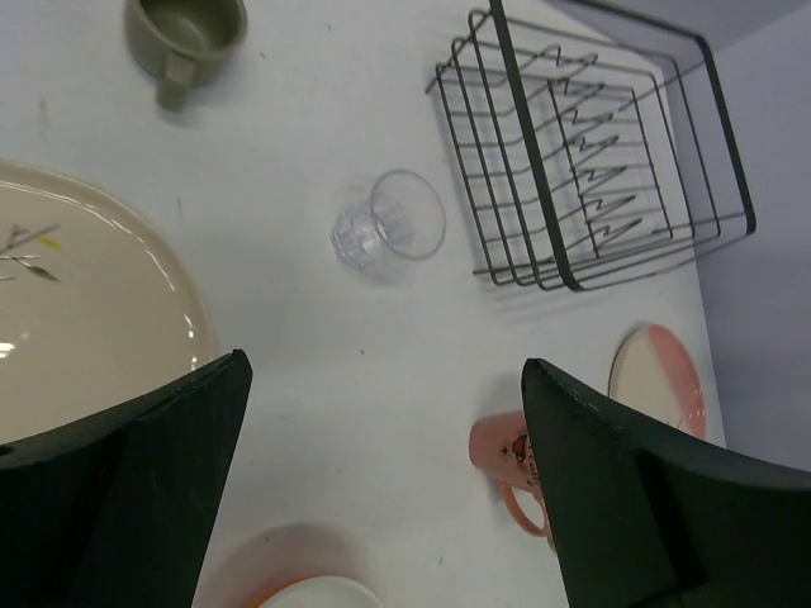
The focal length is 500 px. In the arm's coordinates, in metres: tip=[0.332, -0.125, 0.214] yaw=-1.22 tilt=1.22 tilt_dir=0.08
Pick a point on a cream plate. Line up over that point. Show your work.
Cream plate: at (105, 322)
Going straight down, the gripper lands at: (203, 397)
Error right in the picture: about -0.060 m
Error up in the picture: about 0.038 m
Picture right, in the arm's axes = (cos(yaw), sin(yaw)) = (cos(-1.22), sin(-1.22)) = (0.344, -0.939)
Picture up, in the arm's axes = (-sin(yaw), cos(yaw)) = (0.939, 0.344)
Move = error right * picture right + error up * picture up = -0.060 * (0.344, -0.939) + 0.038 * (0.939, 0.344) = (0.015, 0.069) m
Goal = tip + move = (0.332, -0.125) + (0.015, 0.069) = (0.347, -0.056) m
Length of the move = sqrt(0.015^2 + 0.069^2) = 0.071 m
Already lined up (within 0.02 m)? 0.071 >= 0.02, so no
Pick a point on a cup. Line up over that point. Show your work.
Cup: at (184, 51)
Going straight down, the gripper lands at: (203, 397)
Error right in the picture: about -0.047 m
Error up in the picture: about 0.191 m
Picture right, in the arm's axes = (cos(yaw), sin(yaw)) = (cos(-1.22), sin(-1.22)) = (0.344, -0.939)
Picture up, in the arm's axes = (-sin(yaw), cos(yaw)) = (0.939, 0.344)
Move = error right * picture right + error up * picture up = -0.047 * (0.344, -0.939) + 0.191 * (0.939, 0.344) = (0.163, 0.110) m
Goal = tip + move = (0.332, -0.125) + (0.163, 0.110) = (0.495, -0.015) m
Length of the move = sqrt(0.163^2 + 0.110^2) = 0.197 m
Already lined up (within 0.02 m)? 0.197 >= 0.02, so no
